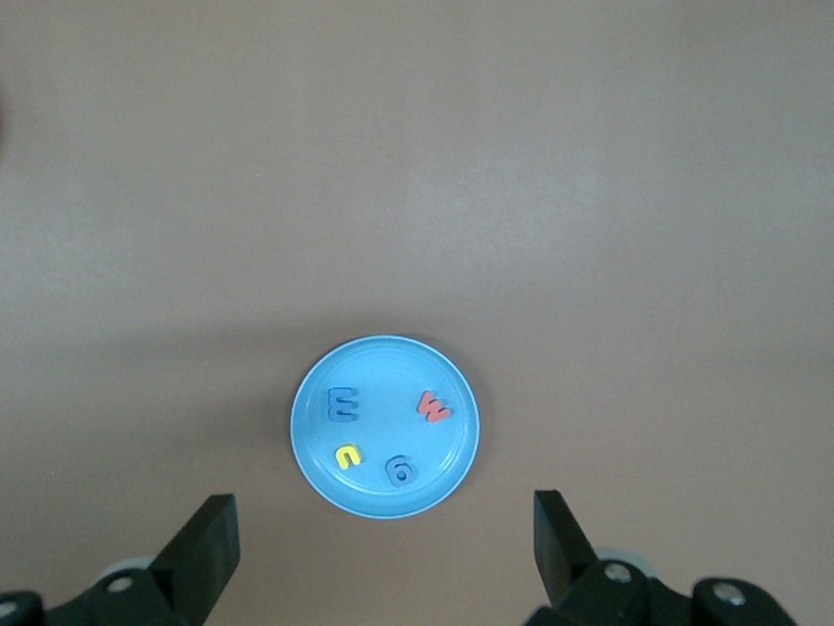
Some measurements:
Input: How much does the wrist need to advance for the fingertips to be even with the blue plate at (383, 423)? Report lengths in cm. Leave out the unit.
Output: 37.4
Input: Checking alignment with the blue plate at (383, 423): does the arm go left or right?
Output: left
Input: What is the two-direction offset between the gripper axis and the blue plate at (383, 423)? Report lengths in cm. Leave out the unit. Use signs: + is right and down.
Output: (-2.5, 10.1)
